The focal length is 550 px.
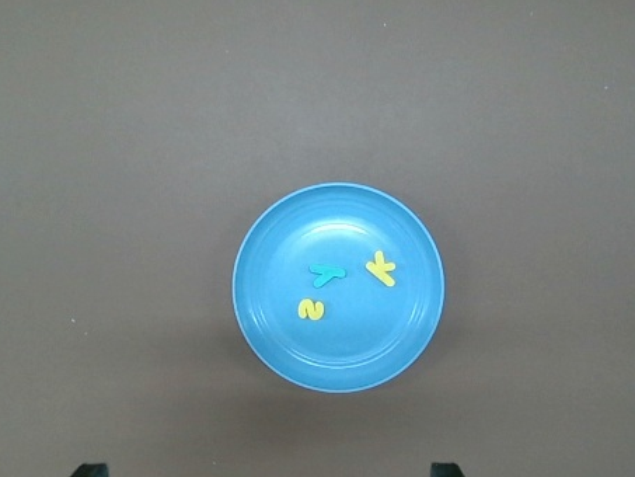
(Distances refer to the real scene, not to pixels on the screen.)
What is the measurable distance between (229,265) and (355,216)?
0.132 meters

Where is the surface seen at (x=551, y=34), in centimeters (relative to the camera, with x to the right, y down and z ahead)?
(21.9, -19.1, 52.3)

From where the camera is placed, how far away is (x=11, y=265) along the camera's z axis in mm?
531

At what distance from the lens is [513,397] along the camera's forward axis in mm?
535

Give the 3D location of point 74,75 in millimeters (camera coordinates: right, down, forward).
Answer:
(-234, -157, 524)

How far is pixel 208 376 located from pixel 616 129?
0.461m

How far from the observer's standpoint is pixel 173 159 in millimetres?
527

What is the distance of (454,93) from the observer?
52.5cm

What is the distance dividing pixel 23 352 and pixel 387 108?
17.15 inches

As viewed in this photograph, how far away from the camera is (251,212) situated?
529 millimetres

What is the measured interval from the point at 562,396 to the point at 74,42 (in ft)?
1.929

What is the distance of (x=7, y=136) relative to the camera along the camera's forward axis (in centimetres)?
52.7

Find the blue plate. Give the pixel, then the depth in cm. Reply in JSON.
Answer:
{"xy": [274, 328], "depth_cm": 52.1}

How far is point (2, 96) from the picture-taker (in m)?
0.525

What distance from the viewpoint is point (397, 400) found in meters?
0.536
